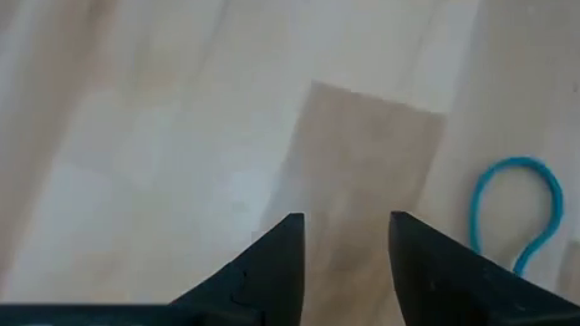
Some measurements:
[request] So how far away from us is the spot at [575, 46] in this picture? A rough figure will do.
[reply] about 122mm
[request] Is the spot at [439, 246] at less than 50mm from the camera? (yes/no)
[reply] no
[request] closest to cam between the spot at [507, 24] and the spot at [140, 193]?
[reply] the spot at [507, 24]
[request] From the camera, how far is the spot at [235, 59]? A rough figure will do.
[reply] about 149mm
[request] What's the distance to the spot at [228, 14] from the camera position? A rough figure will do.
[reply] about 153mm
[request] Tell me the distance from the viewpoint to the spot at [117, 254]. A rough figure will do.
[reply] about 147mm
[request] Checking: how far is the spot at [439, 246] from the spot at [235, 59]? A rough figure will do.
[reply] about 101mm
